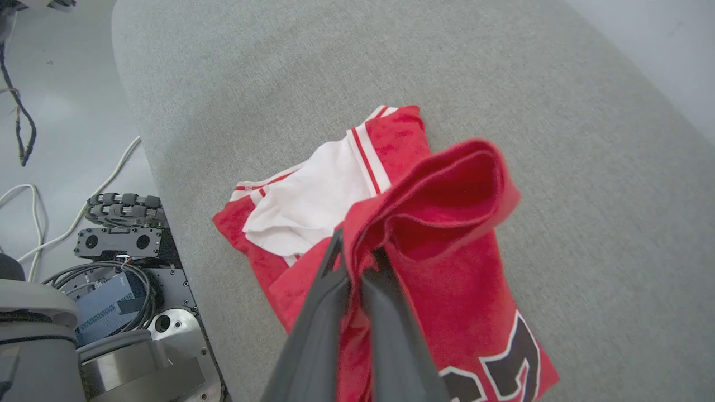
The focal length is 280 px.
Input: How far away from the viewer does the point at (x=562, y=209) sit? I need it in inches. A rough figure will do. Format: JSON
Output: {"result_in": 8}
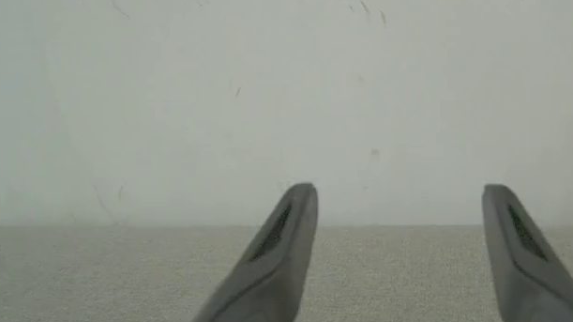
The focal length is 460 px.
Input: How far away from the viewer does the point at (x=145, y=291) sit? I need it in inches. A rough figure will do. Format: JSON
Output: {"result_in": 16}
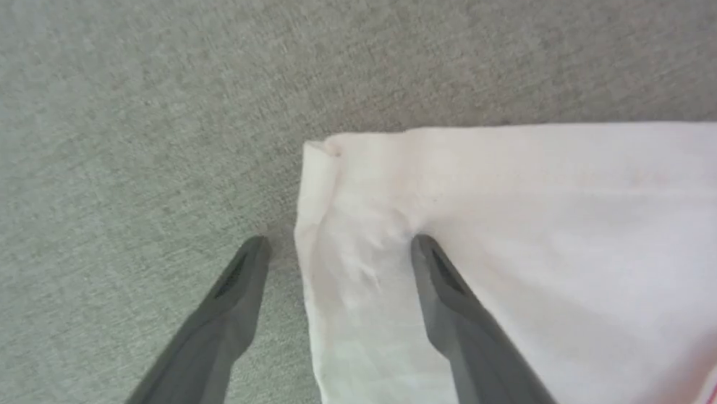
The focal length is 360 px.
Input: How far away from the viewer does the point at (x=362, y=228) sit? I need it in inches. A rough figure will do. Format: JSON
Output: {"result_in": 4}
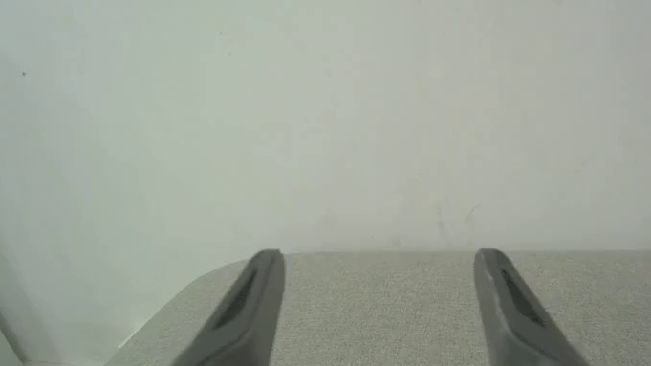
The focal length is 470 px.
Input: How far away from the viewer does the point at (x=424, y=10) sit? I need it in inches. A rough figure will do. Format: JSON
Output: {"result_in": 17}
